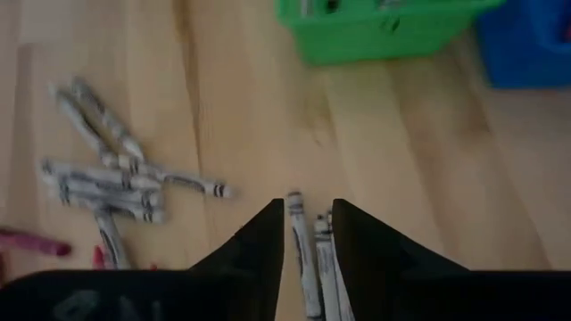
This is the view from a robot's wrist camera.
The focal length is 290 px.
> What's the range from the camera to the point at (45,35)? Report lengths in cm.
Approximately 23.3 cm.
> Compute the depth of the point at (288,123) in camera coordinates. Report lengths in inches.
It's roughly 7.4 in from the lens.
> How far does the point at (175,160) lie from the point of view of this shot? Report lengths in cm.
It's roughly 19.1 cm from the lens.
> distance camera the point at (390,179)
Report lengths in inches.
It's roughly 6.8 in from the lens.
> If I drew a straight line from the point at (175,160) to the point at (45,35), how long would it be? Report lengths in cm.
~16.5 cm
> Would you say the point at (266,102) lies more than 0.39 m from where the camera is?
No.
